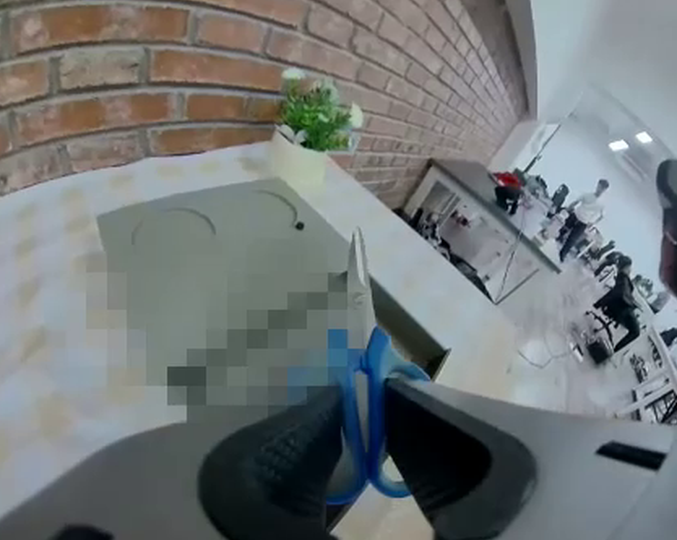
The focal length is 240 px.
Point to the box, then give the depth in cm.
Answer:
(223, 252), 22.8 cm

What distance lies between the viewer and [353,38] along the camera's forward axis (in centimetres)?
38.9

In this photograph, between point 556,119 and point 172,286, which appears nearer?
point 172,286

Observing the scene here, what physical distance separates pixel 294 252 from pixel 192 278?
10.6 cm

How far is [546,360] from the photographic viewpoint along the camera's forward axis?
5.800 feet

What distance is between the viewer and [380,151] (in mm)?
776

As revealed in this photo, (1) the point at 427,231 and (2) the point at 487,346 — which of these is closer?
(2) the point at 487,346

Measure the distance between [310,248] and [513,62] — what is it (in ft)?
5.090

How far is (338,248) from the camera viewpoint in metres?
0.291

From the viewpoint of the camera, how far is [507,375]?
1.045ft

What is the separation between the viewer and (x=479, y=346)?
340mm

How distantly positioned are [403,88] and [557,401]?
250.9 cm

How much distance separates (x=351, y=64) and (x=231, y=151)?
1.060 ft

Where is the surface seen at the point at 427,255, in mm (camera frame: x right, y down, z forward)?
(172, -28, 454)

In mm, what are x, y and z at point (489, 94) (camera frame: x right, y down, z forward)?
(789, -935, 998)

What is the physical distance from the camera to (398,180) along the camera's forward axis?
1.037 m

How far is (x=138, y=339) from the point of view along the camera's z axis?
150 mm

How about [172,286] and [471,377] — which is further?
[471,377]
